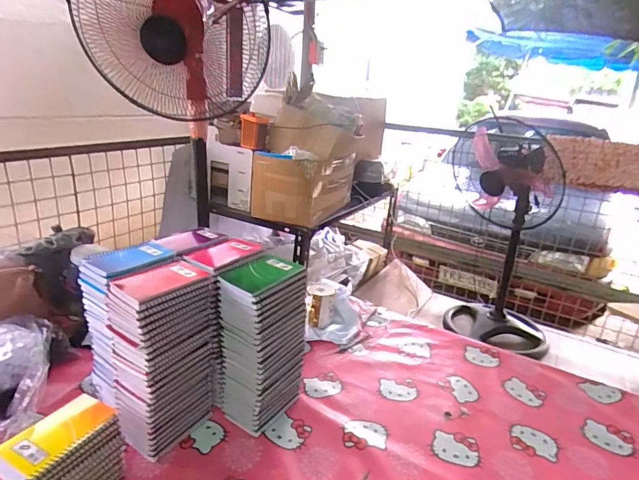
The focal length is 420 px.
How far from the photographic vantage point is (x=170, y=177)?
4.806 ft

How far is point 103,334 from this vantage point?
0.677 m

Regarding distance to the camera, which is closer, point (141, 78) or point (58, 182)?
point (141, 78)

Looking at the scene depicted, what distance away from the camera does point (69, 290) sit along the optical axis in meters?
1.071

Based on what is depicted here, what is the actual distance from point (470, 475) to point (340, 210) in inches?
40.01

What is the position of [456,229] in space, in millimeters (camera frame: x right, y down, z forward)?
(811, -61, 2497)

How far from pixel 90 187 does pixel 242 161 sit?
46.2cm

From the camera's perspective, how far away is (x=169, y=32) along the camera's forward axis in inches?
31.47

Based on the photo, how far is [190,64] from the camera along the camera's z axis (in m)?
1.021

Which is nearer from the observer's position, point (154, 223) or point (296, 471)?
point (296, 471)

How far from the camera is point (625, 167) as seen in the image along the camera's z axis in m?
1.506

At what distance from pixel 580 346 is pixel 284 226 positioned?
1308 millimetres

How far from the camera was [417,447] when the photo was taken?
74.1 centimetres

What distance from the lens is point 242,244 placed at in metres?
0.813

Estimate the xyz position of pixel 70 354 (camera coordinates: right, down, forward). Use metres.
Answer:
(-0.533, 0.245, 0.878)

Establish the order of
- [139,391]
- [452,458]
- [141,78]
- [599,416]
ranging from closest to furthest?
1. [139,391]
2. [452,458]
3. [599,416]
4. [141,78]

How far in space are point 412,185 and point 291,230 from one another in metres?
1.018

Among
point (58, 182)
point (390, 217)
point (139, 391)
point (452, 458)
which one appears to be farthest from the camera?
point (390, 217)

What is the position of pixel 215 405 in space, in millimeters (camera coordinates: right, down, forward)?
(-196, 310, 778)

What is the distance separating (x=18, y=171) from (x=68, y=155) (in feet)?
0.436

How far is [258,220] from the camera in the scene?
1376 millimetres

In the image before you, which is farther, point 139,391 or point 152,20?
point 152,20

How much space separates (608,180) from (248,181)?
1.304m
